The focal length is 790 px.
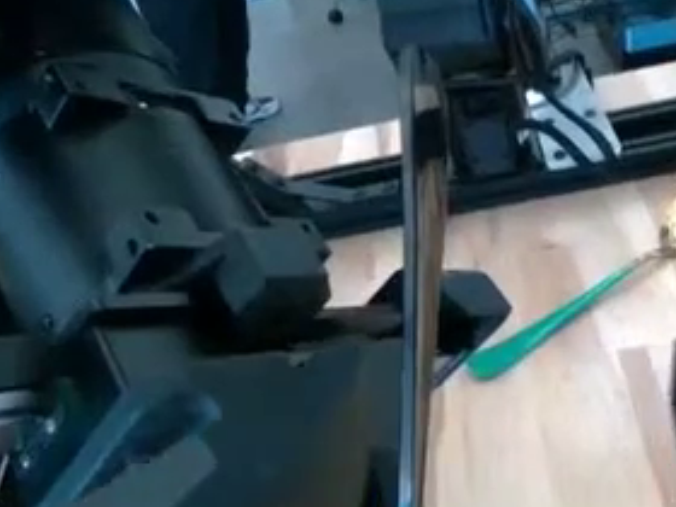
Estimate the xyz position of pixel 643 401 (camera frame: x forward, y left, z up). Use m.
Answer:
(0.341, -0.138, -0.067)

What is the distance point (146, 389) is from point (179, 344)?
0.049 feet

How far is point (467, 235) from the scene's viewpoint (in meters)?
0.50

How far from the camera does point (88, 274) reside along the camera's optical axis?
0.16 meters

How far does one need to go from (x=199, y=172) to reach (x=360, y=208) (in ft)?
1.19

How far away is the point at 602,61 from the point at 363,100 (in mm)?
801

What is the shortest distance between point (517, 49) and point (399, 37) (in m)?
0.07

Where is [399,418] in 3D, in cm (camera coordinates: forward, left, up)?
(14.6, -1.2, -3.0)

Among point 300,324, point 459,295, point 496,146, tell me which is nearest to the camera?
point 300,324

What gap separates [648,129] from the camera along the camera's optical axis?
528 mm

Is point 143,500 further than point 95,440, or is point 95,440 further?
point 95,440

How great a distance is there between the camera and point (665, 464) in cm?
30.9

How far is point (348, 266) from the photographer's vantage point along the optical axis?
0.51 metres

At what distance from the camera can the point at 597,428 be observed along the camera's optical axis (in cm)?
33.7

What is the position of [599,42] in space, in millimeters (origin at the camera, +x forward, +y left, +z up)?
(2579, -898, 726)

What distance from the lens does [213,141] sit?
0.19m

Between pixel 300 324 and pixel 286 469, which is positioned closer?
pixel 286 469

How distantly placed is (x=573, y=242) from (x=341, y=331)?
319mm

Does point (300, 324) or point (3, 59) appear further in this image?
point (3, 59)

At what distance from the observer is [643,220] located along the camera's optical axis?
456 millimetres

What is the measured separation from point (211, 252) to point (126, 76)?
0.05m

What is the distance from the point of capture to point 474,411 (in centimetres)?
37.0

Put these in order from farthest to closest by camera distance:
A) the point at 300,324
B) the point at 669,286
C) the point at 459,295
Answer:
the point at 669,286 → the point at 459,295 → the point at 300,324
